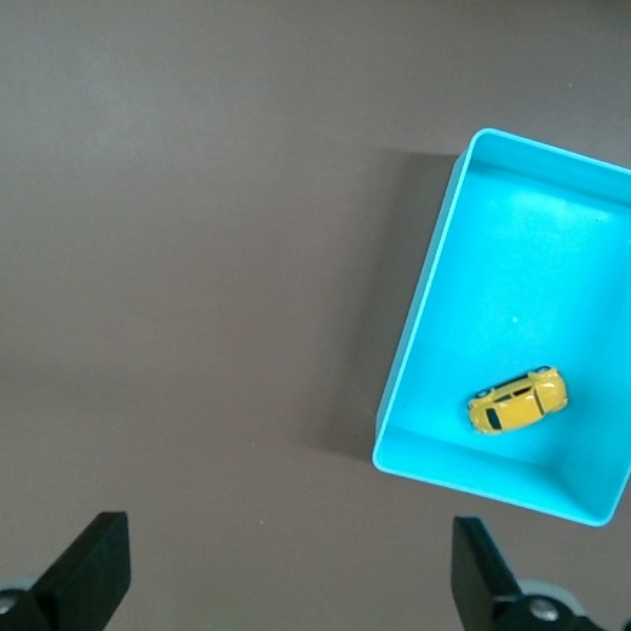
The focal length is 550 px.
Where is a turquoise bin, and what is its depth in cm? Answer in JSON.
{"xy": [571, 261], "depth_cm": 58.4}
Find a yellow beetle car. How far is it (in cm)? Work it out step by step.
Pixel: (504, 407)
Opposite edges: (472, 421), (564, 383)
Size in the image = sqrt((564 - 472)^2 + (421 - 383)^2) = 100 px
Real size: about 10.4 cm
Distance = focal length * real size / size in the image = 550 * 10.4 / 100 = 57.2 cm
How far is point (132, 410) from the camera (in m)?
0.622
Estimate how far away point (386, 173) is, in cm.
57.1
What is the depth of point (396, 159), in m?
0.568
